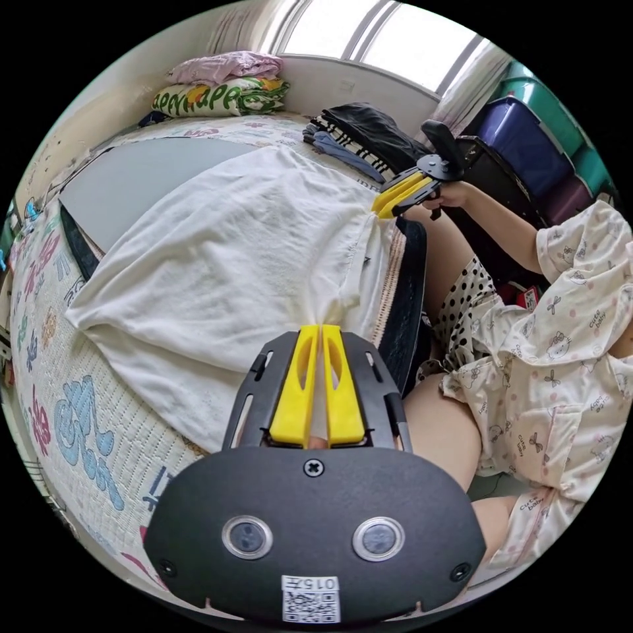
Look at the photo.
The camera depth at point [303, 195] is 36 centimetres.
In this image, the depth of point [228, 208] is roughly 27 centimetres.
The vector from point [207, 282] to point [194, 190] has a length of 25 centimetres.
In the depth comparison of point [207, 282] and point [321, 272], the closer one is point [207, 282].
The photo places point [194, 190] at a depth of 29 centimetres.
